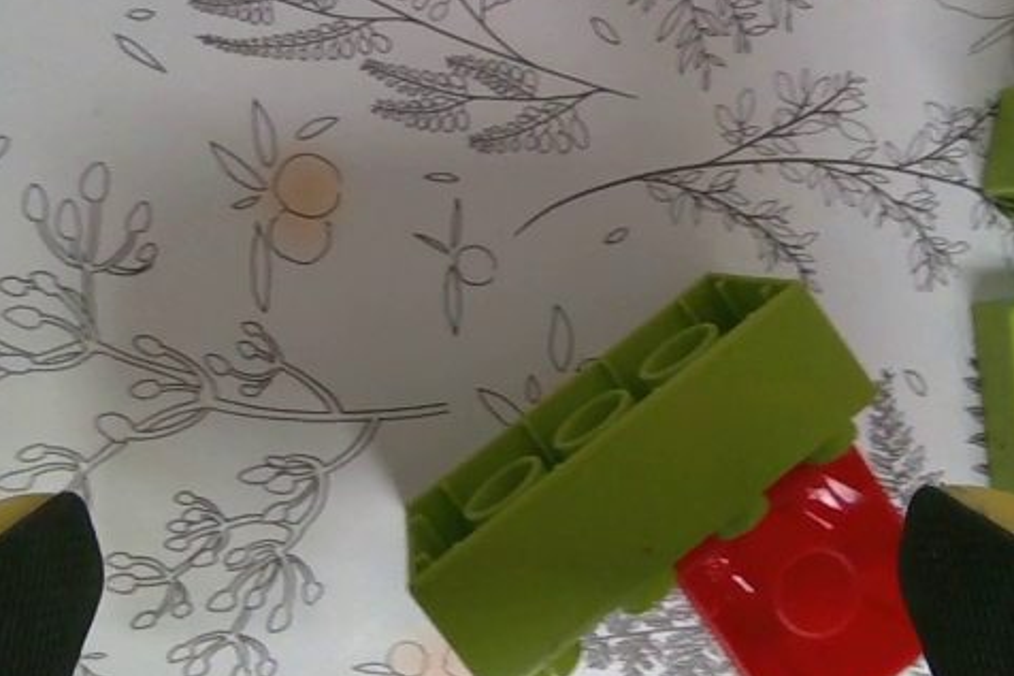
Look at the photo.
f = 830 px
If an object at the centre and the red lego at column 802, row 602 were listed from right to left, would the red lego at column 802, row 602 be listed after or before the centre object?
before
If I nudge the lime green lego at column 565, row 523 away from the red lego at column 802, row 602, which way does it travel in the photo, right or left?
left
